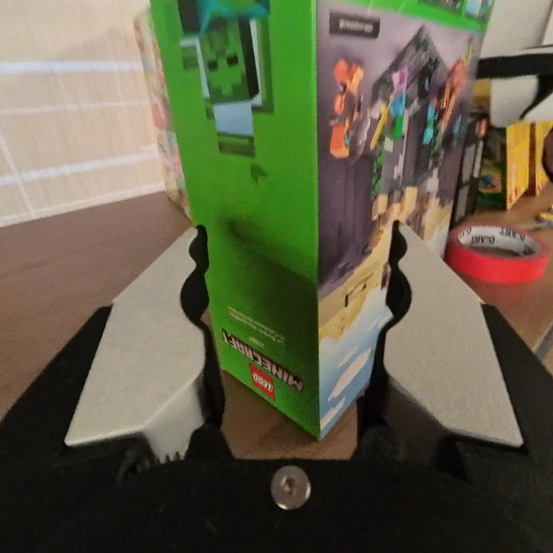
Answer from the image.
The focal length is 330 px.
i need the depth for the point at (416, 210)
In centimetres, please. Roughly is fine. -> 21
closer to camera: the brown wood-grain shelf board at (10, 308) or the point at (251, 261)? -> point at (251, 261)
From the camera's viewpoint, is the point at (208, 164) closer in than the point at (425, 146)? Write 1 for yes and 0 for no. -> 1
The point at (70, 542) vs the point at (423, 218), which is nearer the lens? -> point at (70, 542)
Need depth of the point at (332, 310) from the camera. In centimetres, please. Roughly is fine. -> 16
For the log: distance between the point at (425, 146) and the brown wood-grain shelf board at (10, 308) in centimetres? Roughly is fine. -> 38
